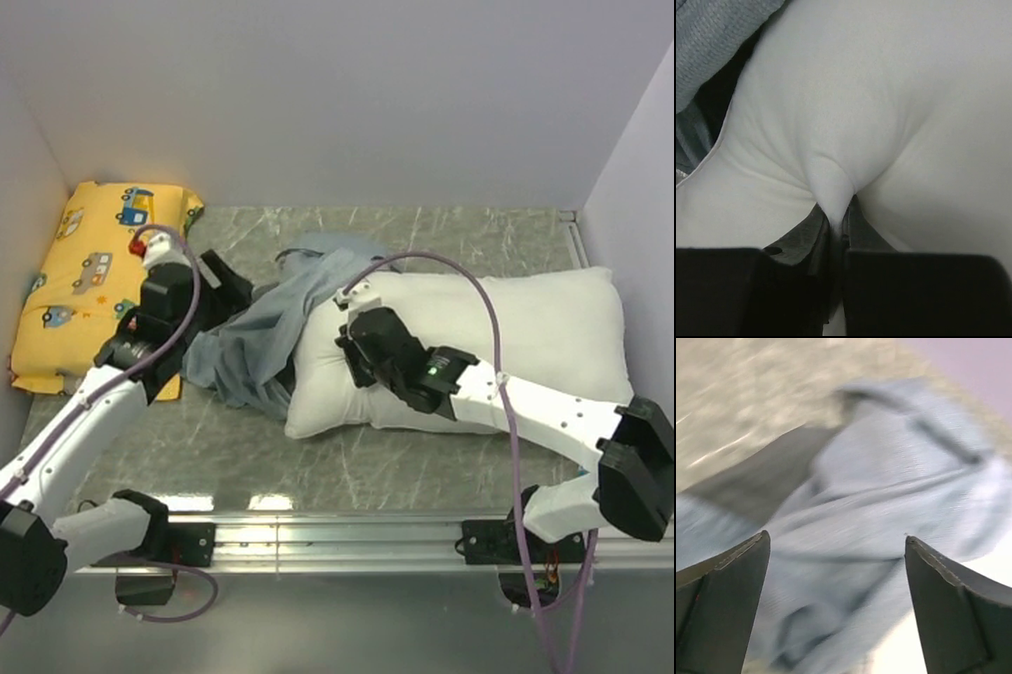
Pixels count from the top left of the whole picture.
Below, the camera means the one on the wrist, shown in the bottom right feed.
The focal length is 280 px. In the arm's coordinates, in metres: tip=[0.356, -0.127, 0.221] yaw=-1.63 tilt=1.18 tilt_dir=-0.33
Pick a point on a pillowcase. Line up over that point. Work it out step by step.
Pillowcase: at (891, 478)
Where the gripper would land: (780, 548)
Offset right in the image ≈ 0.089 m
Offset up in the image ≈ 0.067 m
Image right, in the arm's axes = (cos(yaw), sin(yaw)) = (cos(-1.63), sin(-1.63)) = (-0.059, -0.998)
Image up, in the arm's axes = (-sin(yaw), cos(yaw)) = (0.998, -0.059)
Move = offset right × image right + offset up × image up = 0.089 × (-0.059, -0.998) + 0.067 × (0.998, -0.059) = (0.062, -0.093) m
Goal = tip + move = (0.356, -0.127) + (0.062, -0.093) = (0.418, -0.220) m
Distance to move = √(0.062² + (-0.093)²) = 0.112 m
Lined up to begin with (within 0.02 m)? 0.112 ≥ 0.02, so no
